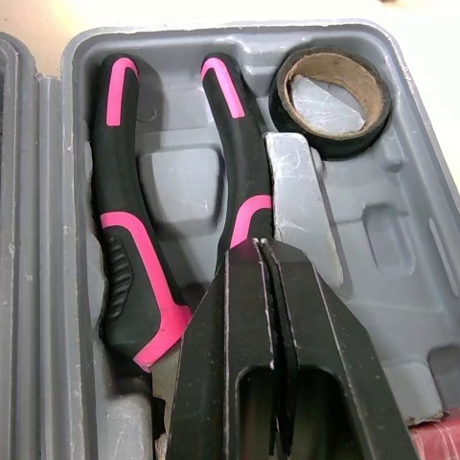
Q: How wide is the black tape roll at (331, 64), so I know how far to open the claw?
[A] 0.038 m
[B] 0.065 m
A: A
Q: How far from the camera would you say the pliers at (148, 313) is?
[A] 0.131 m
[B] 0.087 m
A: B
